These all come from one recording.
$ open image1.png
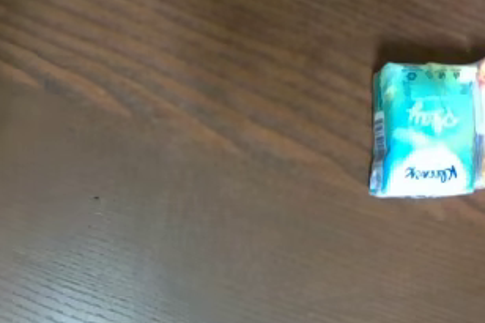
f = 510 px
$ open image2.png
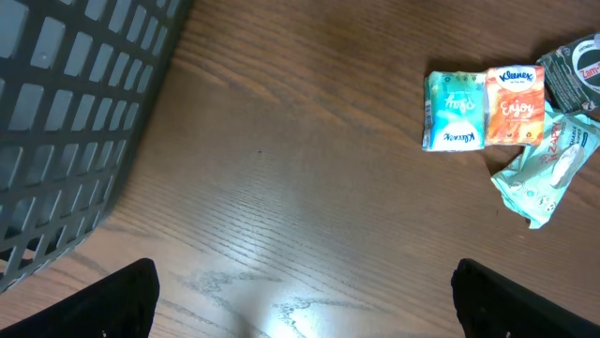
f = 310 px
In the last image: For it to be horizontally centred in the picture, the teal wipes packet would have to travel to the left.
